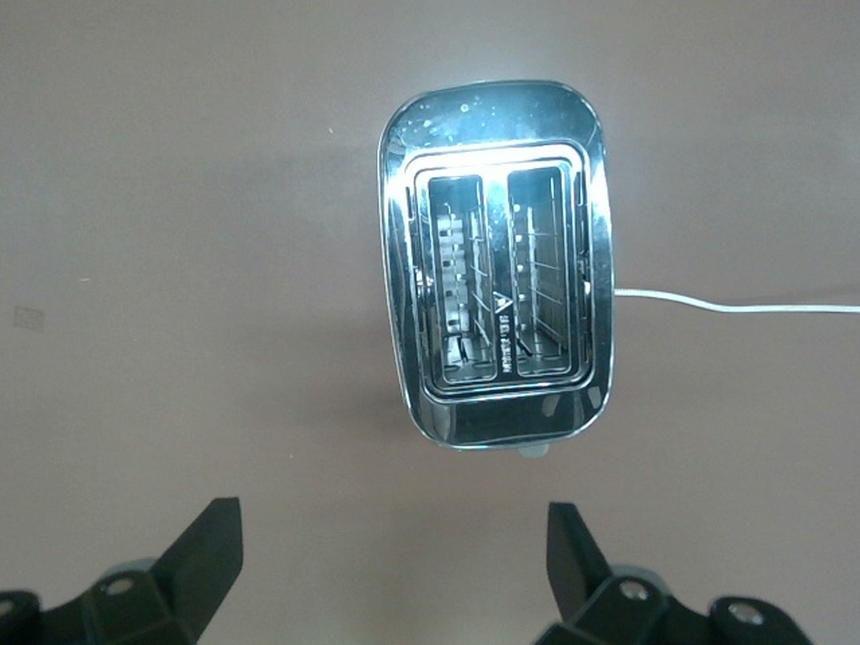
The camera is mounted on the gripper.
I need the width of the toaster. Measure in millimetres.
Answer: 154
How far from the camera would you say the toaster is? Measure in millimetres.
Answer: 349
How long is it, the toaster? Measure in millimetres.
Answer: 245
